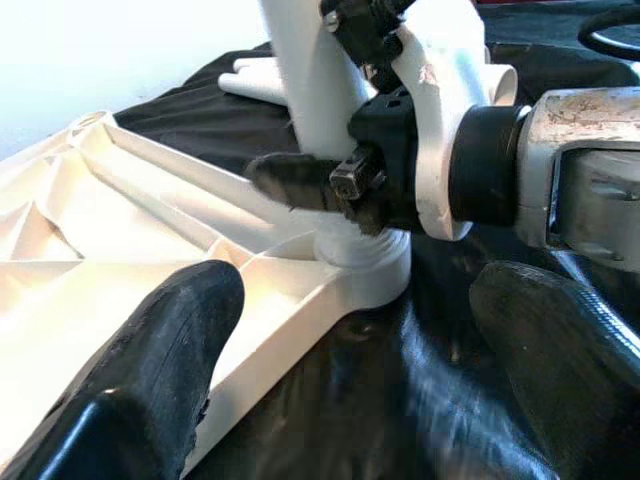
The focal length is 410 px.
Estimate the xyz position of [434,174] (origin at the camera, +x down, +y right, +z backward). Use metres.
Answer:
(-0.023, 0.038, -0.143)

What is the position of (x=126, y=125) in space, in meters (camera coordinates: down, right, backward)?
(-0.162, -0.283, -0.564)

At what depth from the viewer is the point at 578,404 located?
0.066 meters

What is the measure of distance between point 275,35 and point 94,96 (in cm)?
61.6

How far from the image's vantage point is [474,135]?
142mm

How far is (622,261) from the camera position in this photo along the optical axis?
12.7 cm

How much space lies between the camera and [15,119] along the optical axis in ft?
1.902

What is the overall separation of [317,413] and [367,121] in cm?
14.3

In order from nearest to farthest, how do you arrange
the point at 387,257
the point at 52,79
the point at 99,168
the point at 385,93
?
the point at 385,93 < the point at 387,257 < the point at 99,168 < the point at 52,79

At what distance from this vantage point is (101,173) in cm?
43.2

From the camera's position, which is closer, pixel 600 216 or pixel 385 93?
pixel 600 216

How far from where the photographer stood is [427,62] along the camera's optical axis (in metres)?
0.129

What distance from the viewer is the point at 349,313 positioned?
24.5cm

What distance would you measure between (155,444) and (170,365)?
12 millimetres

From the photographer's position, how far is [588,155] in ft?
0.398

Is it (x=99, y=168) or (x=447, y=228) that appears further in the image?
(x=99, y=168)

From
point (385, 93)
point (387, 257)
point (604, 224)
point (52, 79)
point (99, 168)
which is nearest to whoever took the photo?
point (604, 224)

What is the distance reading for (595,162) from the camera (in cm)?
12.0

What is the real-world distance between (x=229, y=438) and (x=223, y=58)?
644mm

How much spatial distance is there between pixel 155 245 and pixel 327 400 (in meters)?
0.195

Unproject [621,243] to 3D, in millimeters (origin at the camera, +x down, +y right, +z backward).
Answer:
(1, 90, -124)

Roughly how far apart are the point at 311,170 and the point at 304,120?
22 mm

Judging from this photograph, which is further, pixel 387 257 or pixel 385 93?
pixel 387 257
